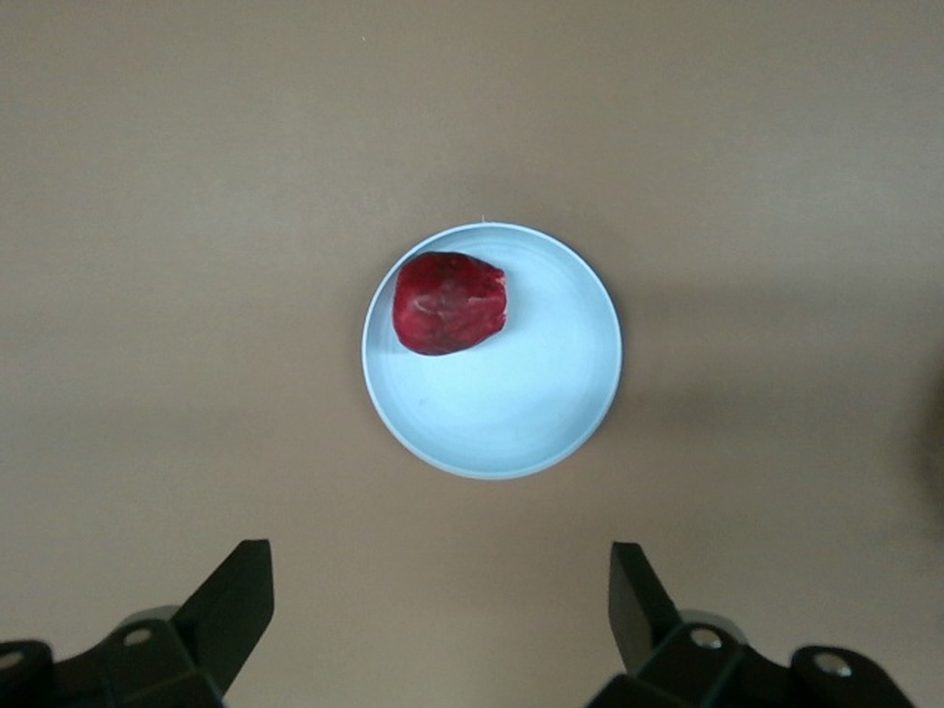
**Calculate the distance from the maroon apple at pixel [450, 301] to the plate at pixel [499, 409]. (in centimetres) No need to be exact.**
13

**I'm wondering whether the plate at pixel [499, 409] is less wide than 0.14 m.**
No

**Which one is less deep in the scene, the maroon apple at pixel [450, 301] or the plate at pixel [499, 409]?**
maroon apple

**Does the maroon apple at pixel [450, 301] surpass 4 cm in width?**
Yes

